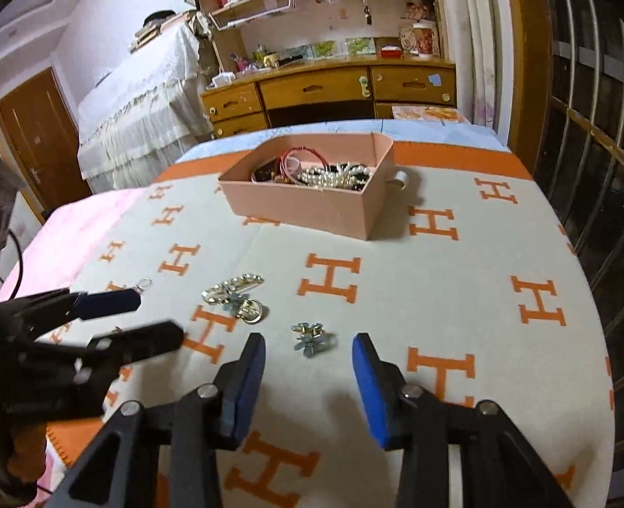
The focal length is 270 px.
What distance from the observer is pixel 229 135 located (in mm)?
1268

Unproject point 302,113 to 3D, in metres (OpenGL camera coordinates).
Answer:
(-0.044, 0.684, -1.172)

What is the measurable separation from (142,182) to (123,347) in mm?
1822

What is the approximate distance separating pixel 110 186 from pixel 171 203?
191.7 cm

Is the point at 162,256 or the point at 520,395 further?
the point at 162,256

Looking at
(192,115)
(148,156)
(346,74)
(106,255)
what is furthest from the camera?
(148,156)

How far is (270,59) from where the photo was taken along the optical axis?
1225 millimetres

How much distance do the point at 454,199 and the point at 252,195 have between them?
0.692 feet

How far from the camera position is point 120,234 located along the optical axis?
35.9cm

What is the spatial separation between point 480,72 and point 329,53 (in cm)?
92.7

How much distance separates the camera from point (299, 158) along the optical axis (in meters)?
0.362

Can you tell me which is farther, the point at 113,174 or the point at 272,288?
the point at 113,174

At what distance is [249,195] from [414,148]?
0.796 feet

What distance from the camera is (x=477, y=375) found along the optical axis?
0.428 feet

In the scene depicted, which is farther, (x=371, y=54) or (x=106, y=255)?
(x=371, y=54)

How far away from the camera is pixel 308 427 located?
13.3 centimetres

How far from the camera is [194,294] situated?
0.750 feet

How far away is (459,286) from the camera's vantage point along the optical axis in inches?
7.04

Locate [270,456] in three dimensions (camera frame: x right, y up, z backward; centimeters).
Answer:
(-2.5, -11.8, -12.3)

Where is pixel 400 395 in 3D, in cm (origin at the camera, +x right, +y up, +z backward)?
(2.9, -4.5, -7.4)

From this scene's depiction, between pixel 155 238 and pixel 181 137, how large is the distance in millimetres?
1201

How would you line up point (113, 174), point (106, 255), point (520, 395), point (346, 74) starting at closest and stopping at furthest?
point (520, 395), point (106, 255), point (346, 74), point (113, 174)

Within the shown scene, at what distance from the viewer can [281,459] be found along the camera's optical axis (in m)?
0.121
